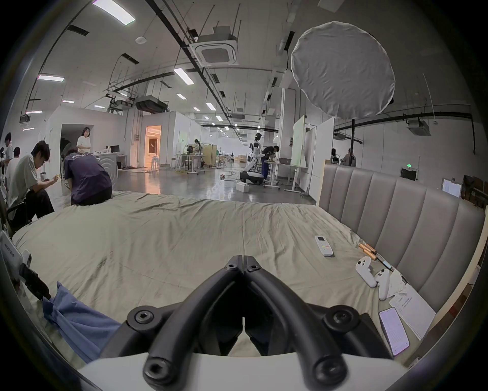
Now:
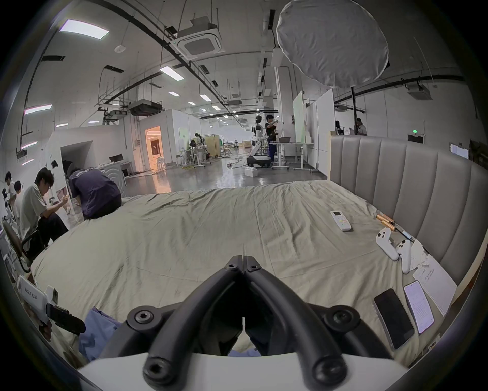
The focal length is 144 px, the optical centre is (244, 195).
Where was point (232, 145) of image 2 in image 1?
[228, 158]
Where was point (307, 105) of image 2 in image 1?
[307, 129]
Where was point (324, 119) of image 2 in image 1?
[320, 147]
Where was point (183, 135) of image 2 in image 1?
[182, 139]
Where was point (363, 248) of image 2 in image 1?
[342, 274]
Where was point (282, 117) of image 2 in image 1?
[281, 138]
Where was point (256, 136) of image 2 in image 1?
[252, 153]
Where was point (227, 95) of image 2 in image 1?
[231, 108]
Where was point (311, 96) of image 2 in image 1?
[312, 121]
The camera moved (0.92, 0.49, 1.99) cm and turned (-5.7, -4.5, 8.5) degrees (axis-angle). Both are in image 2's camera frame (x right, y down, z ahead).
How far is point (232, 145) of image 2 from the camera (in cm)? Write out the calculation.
Match in image 1: (228, 158)
Lens distortion: small
Without the rotation = (228, 158) rotated by (5.7, 4.5, -8.5) degrees = (233, 145)
Disparity in x = 233 - 232 = 1 px, too small to triangulate
Estimated depth ≈ 680.5 cm
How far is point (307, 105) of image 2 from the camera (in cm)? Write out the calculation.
Match in image 1: (307, 129)
Lens distortion: too large to triangulate
Estimated depth ≈ 337.7 cm
